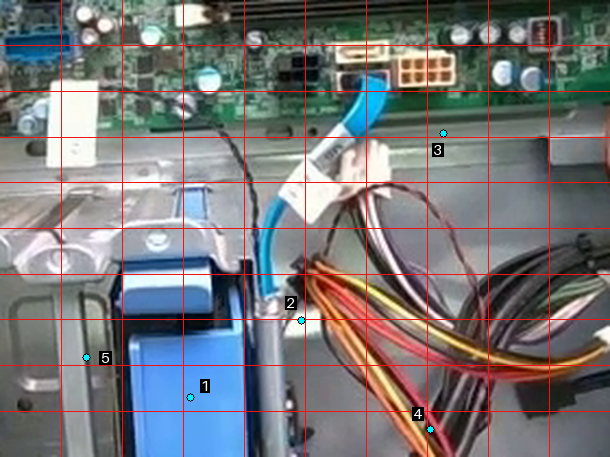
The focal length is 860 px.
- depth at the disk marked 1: 15.8 centimetres.
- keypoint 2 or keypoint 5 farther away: Keypoint 2.
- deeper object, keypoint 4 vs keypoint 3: Keypoint 3.
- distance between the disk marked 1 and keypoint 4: 11.8 centimetres.
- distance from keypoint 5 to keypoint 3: 18.4 centimetres.
